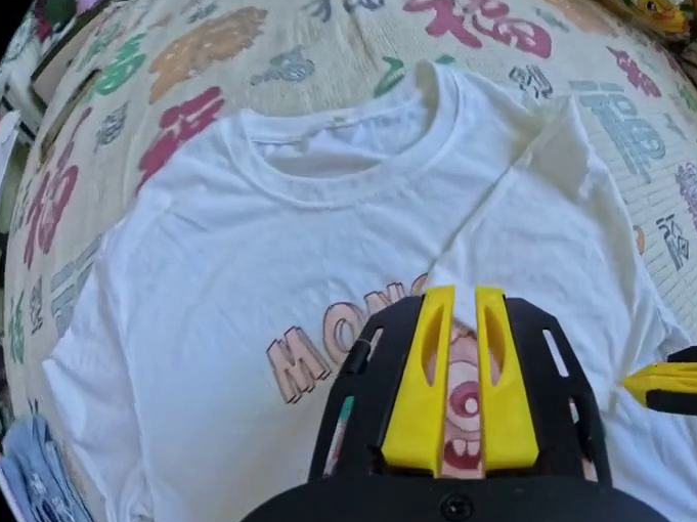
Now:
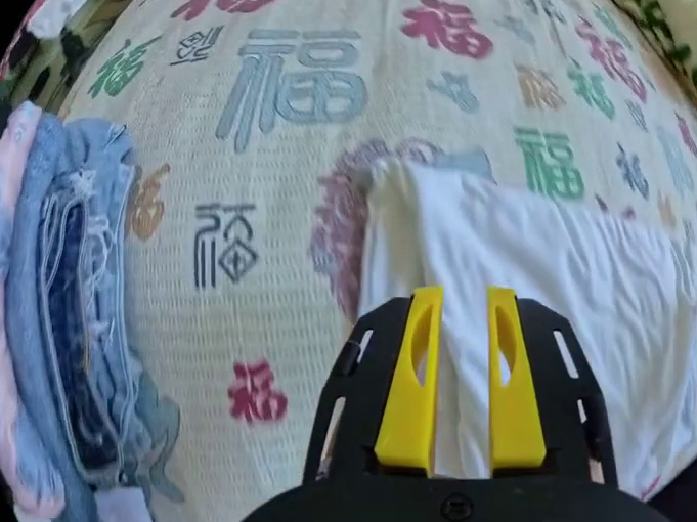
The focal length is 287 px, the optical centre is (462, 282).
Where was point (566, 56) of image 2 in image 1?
[374, 59]
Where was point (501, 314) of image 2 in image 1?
moved
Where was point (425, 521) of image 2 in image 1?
on the gripper
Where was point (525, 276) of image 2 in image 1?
hidden
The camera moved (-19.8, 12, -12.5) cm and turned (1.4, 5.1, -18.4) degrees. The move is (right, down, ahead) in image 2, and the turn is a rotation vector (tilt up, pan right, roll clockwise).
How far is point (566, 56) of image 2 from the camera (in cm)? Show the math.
Same point in image 1: (374, 59)
Lens distortion: too large to triangulate
Estimated depth ≈ 35.7 cm
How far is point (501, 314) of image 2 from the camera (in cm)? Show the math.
Same point in image 1: it moved, so can't triangulate
Estimated depth ≈ 10.5 cm
